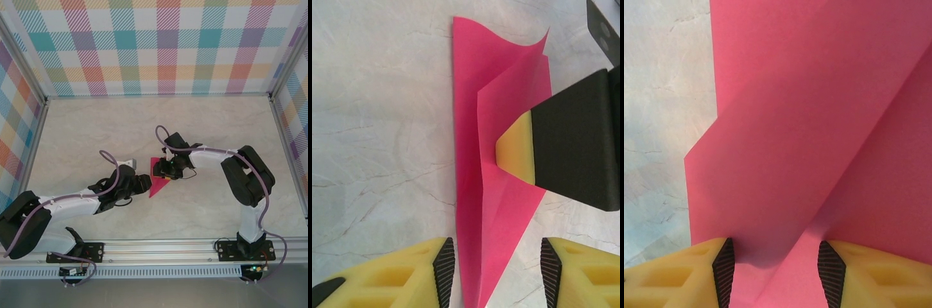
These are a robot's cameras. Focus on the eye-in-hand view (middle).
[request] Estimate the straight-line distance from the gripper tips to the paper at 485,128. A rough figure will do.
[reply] 0.09 m in a straight line.
